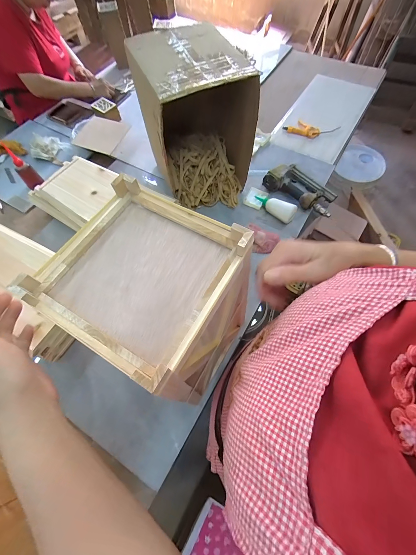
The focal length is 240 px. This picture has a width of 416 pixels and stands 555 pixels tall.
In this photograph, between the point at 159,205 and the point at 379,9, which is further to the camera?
the point at 379,9

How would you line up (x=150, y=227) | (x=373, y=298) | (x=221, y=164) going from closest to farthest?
(x=373, y=298)
(x=150, y=227)
(x=221, y=164)

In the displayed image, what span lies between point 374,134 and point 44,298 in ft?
8.60

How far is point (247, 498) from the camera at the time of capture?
0.537ft

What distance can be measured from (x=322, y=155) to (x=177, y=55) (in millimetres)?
658

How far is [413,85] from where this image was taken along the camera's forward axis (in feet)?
5.90

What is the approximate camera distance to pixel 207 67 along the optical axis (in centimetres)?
56.9

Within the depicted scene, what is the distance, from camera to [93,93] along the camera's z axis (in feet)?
3.55

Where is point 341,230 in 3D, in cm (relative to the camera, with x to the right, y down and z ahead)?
(57.7, -20.4, 103.6)

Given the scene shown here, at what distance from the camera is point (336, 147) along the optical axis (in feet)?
3.13

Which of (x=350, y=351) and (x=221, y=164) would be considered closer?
(x=350, y=351)

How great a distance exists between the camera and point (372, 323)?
180mm

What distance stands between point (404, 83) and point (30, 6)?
234.7cm

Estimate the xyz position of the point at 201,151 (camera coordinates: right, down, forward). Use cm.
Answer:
(-2.2, -43.6, 83.2)

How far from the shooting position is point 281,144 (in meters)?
1.01

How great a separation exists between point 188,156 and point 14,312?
70.5 centimetres

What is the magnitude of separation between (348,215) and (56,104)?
1403 millimetres

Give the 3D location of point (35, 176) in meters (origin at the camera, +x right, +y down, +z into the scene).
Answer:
(-0.650, -0.383, 0.909)

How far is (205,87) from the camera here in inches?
21.40

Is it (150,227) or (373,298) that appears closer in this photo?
(373,298)

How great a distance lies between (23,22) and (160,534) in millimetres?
1468

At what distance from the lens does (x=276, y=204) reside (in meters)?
0.82

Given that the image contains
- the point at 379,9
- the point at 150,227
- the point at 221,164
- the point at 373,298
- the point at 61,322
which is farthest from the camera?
the point at 379,9
